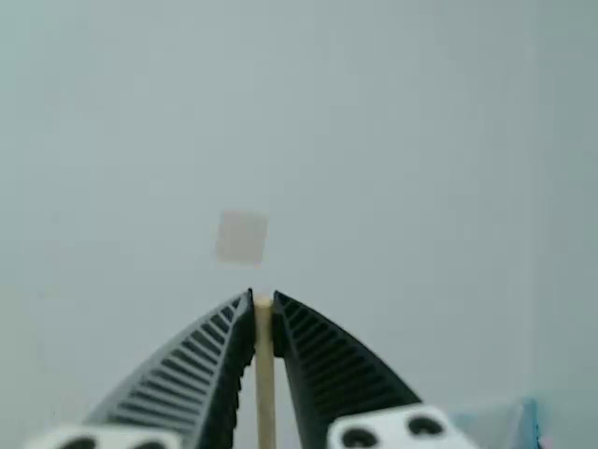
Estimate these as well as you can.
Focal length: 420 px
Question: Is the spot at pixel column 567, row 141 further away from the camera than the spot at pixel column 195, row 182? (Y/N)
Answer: Y

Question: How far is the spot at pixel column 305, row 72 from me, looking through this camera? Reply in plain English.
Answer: The depth of the spot at pixel column 305, row 72 is 48.5 centimetres.

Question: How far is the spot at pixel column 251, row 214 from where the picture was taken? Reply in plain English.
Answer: The distance between the lens and the spot at pixel column 251, row 214 is 46.4 centimetres.

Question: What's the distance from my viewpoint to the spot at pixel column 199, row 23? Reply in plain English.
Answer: The camera is separated from the spot at pixel column 199, row 23 by 44.5 centimetres.

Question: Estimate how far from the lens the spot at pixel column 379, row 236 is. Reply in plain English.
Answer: As far as I can tell, the spot at pixel column 379, row 236 is 52.1 centimetres from the camera.

